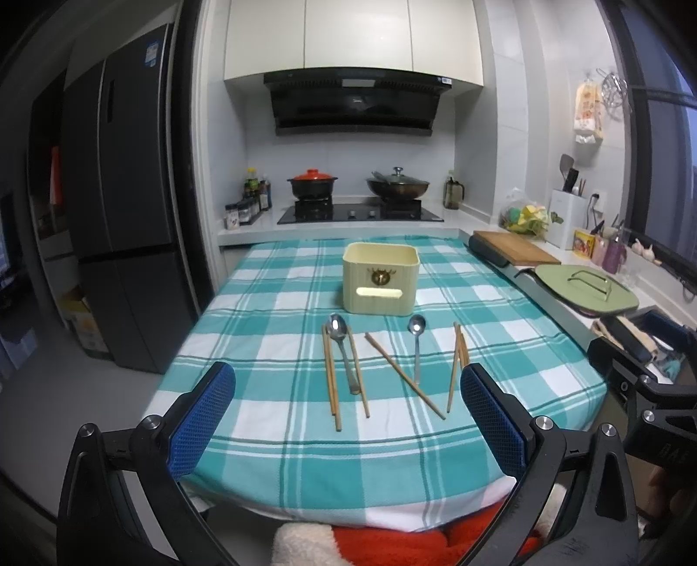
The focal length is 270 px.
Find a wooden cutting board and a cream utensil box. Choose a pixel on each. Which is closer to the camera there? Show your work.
Wooden cutting board: at (516, 248), depth: about 76.6 cm
Cream utensil box: at (381, 274), depth: about 54.7 cm
Depths: 54.7 < 76.6
Answer: cream utensil box
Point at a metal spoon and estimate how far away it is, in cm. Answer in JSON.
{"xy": [335, 325], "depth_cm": 52.7}
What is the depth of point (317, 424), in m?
0.34
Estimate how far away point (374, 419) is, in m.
0.35
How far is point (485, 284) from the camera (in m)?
0.71
